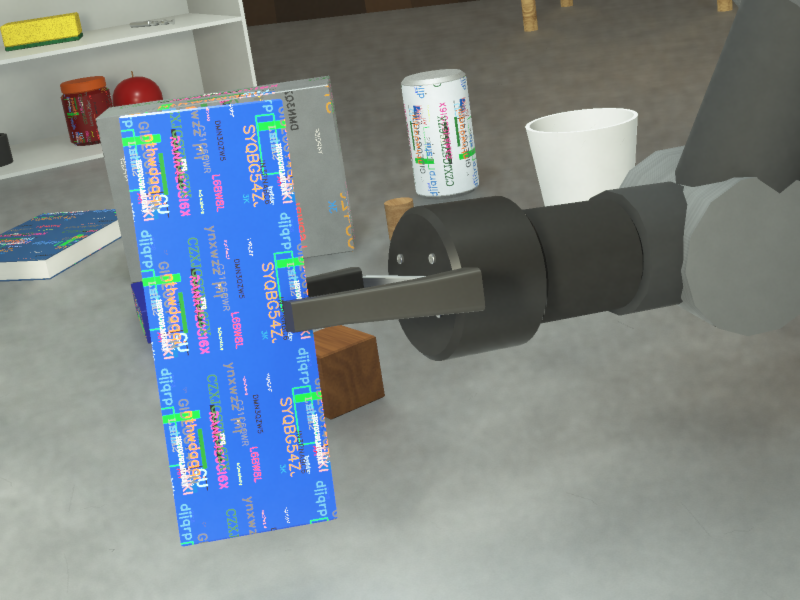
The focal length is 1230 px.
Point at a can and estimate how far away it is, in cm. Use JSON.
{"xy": [440, 133], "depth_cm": 122.3}
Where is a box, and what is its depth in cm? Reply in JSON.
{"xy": [228, 319], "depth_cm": 51.8}
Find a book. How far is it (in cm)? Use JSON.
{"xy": [55, 243], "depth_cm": 121.4}
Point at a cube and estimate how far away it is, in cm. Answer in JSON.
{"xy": [347, 369], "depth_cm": 75.6}
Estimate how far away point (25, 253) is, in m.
1.19
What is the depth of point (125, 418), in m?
0.81
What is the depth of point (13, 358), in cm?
95.6
